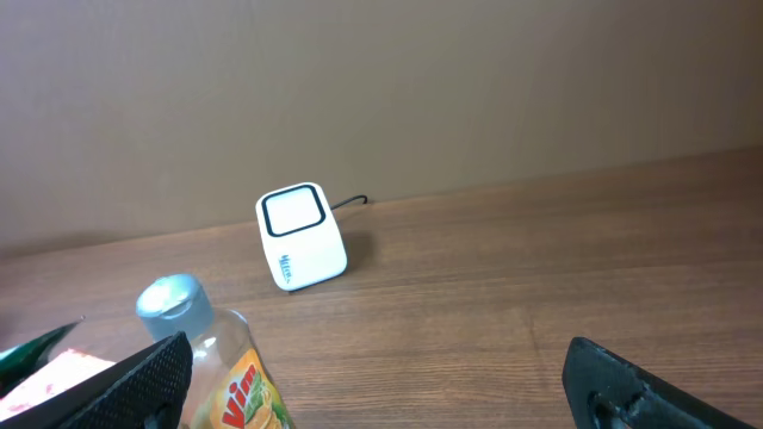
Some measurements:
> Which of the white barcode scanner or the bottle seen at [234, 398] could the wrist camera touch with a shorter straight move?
the bottle
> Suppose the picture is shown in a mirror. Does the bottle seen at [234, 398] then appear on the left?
no
